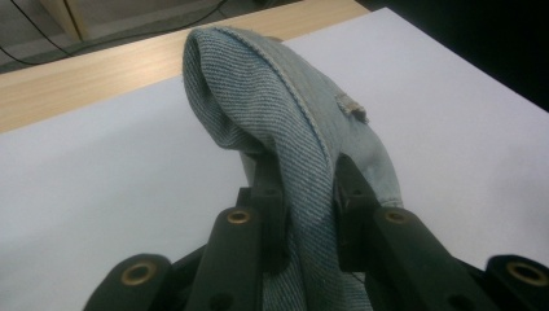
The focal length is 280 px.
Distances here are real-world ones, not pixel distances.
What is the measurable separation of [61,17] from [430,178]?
4.852 feet

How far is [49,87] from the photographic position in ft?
0.946

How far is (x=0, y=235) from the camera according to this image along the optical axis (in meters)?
0.188

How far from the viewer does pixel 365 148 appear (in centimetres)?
14.9

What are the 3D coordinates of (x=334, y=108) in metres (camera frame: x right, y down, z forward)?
(0.029, -0.023, 0.137)

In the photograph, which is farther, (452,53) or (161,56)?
(452,53)

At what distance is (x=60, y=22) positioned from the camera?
1.175 meters

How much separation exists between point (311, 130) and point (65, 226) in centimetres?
20.2

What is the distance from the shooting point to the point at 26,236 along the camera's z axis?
0.624 feet

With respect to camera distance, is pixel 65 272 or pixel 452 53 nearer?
pixel 65 272

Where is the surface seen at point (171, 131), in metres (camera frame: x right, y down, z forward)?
(-0.096, -0.022, 0.260)

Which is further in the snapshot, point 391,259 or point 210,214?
point 210,214

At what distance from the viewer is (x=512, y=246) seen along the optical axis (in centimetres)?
26.1

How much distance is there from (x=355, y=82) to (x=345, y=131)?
0.798 ft

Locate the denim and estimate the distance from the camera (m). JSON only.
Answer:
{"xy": [285, 122], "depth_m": 0.092}

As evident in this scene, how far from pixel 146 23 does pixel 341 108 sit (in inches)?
60.37

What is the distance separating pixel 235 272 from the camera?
0.054m

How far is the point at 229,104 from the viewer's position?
0.103 metres
